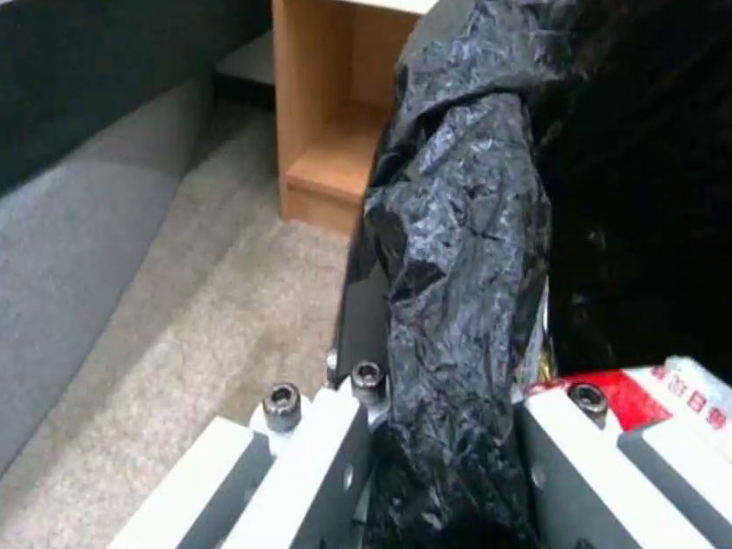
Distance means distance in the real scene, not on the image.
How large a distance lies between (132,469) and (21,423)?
11.2 centimetres

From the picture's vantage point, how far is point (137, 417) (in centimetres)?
46.0

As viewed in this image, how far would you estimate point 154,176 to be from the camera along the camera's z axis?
647 mm

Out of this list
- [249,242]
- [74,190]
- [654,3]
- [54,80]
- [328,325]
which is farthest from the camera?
[249,242]

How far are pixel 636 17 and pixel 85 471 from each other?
0.50 m

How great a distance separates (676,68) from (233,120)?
0.91m

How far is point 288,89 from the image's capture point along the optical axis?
0.63m

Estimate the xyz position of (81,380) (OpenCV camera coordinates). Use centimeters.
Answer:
(-32.0, 9.0, 48.3)

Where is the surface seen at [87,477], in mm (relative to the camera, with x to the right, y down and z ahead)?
(-268, 146, 414)

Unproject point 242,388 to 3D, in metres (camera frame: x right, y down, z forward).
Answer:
(-0.142, 0.098, 0.495)

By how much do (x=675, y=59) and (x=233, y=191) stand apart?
0.70 m

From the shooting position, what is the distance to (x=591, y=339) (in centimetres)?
23.6

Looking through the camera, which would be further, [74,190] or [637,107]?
[74,190]

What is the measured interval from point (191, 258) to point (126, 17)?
27.1 centimetres

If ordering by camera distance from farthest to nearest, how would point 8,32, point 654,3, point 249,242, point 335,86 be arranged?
1. point 335,86
2. point 249,242
3. point 8,32
4. point 654,3

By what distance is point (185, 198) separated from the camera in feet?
2.42

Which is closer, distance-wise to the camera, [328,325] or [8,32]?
[8,32]

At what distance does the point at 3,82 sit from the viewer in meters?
0.34

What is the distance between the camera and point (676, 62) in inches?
6.07

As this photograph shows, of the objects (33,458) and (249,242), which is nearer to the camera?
(33,458)

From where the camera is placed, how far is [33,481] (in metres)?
0.41

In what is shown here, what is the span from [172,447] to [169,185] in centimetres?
38.3

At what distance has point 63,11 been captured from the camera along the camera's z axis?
35.9cm
